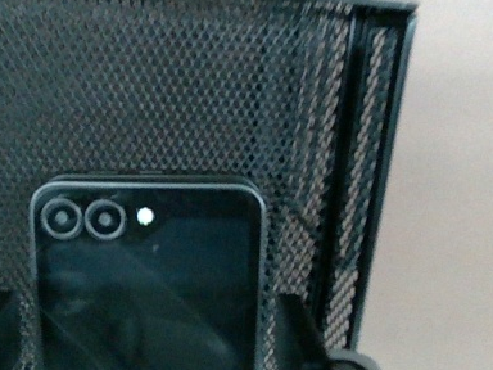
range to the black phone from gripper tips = 1.8 centimetres
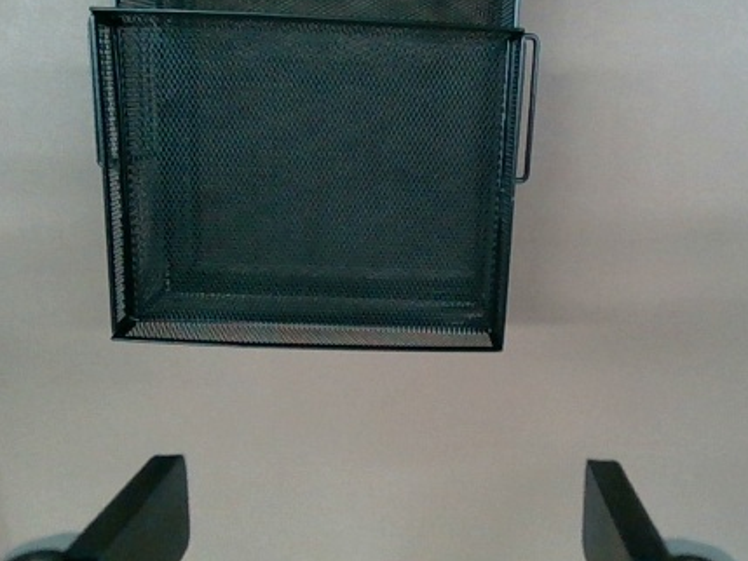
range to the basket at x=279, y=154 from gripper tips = 39.8 centimetres
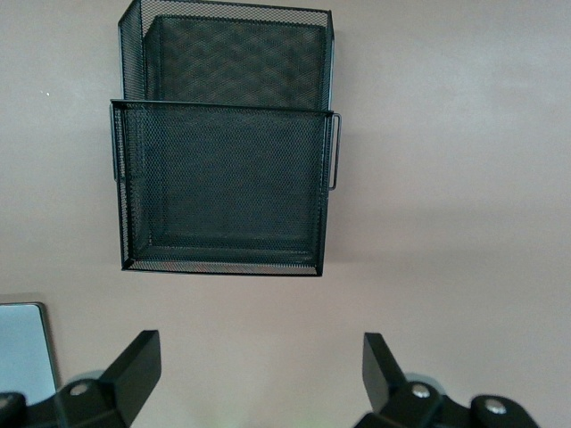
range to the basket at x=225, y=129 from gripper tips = 38.0 centimetres
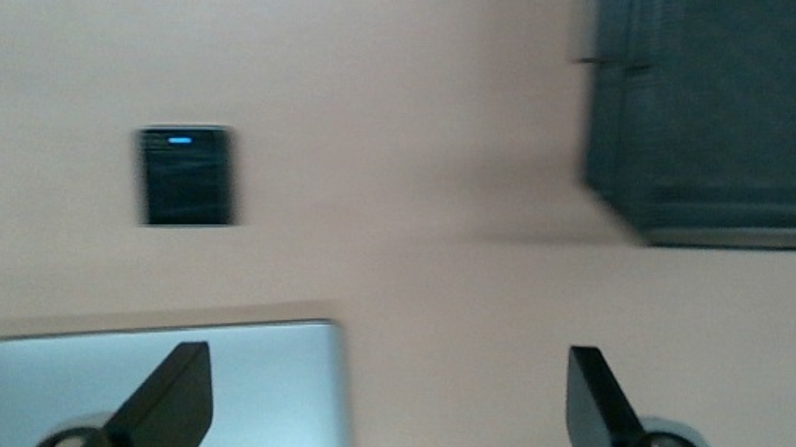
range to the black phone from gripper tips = 39.0 centimetres
